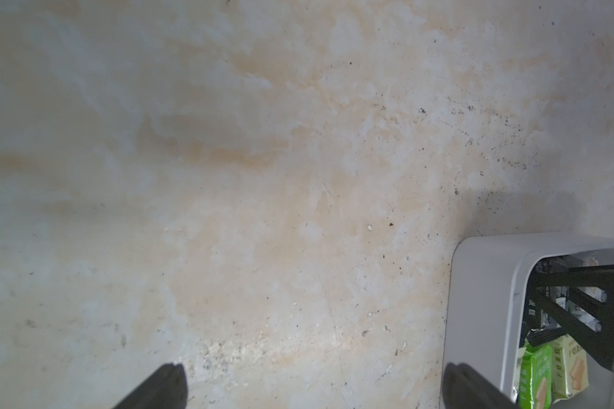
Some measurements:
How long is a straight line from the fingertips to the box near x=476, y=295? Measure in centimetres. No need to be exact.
Approximately 19 cm
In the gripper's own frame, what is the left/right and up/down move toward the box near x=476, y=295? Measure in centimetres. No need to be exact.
Right by 14 cm, down by 7 cm
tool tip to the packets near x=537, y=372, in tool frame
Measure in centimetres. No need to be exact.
Right by 21 cm, down by 15 cm, forward by 10 cm
